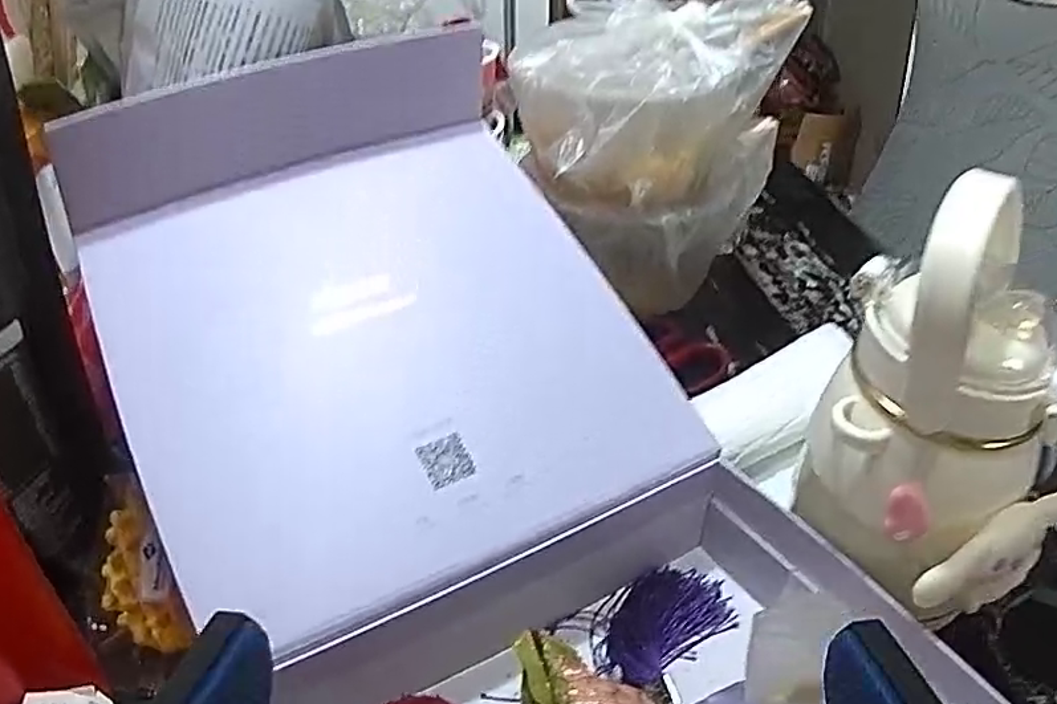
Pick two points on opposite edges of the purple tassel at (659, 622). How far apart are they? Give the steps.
Real span ≈ 3.9 cm
Edges: (628, 586), (686, 654)
Span in pixels = √((686 − 628)² + (654 − 586)²) = 89 px
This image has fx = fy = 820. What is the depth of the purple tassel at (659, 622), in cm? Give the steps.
Depth = focal length × real span ÷ span in pixels = 820 × 3.9 ÷ 89 = 35.9 cm
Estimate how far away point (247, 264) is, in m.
0.342
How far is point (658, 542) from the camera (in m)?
0.351
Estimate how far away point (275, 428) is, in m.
0.305
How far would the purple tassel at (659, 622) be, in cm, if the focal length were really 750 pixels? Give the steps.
Depth = focal length × real span ÷ span in pixels = 750 × 3.9 ÷ 89 = 32.9 cm
